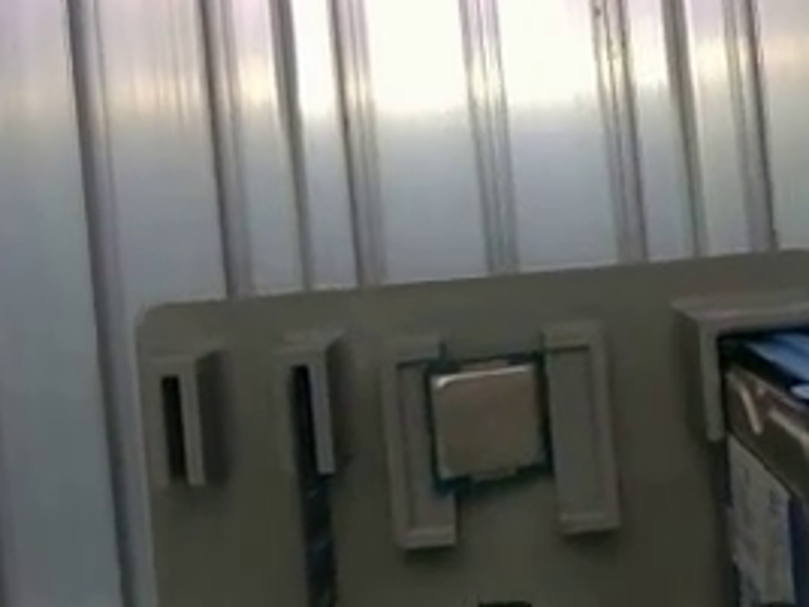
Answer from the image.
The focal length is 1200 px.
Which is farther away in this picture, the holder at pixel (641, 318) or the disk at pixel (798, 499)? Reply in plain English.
I'd go with the holder.

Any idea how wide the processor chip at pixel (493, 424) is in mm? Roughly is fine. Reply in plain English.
Close to 32 mm.

